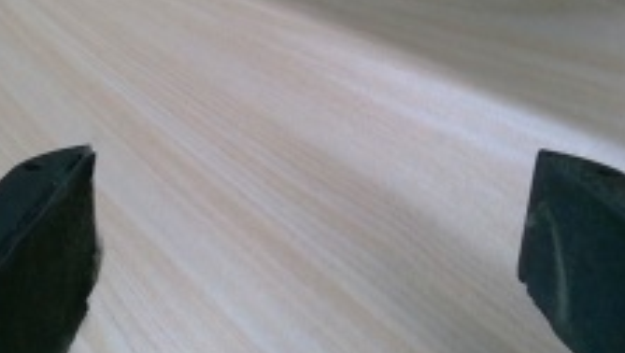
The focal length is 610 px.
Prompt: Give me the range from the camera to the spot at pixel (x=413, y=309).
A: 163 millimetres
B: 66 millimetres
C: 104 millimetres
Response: A: 163 millimetres

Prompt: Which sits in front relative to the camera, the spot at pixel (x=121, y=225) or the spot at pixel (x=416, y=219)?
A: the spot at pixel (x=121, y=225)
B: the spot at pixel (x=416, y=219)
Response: B: the spot at pixel (x=416, y=219)

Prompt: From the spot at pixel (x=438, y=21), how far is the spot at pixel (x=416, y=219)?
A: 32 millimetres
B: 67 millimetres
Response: B: 67 millimetres

